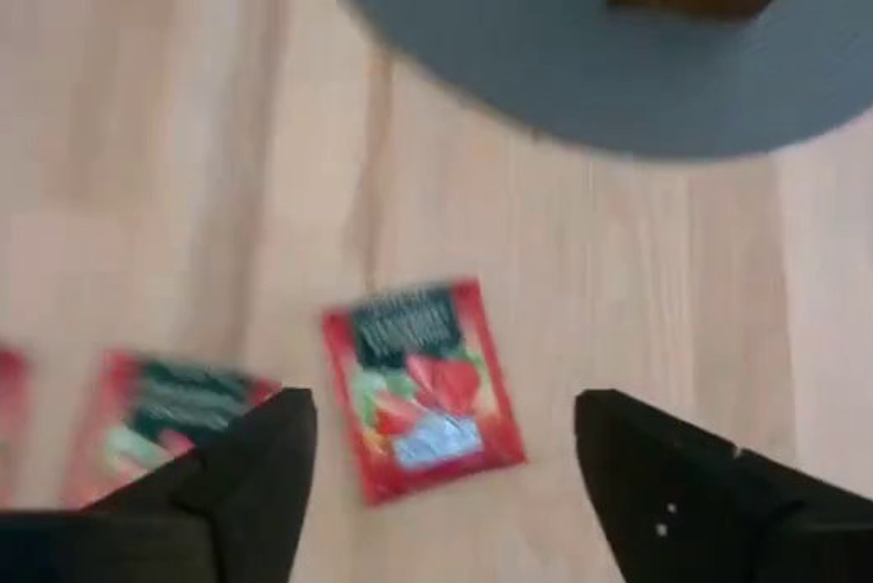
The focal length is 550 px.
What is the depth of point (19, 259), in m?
0.201
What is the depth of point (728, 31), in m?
0.266
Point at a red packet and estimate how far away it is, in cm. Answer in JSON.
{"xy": [421, 391], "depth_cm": 21.2}
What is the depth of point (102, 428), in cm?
19.3
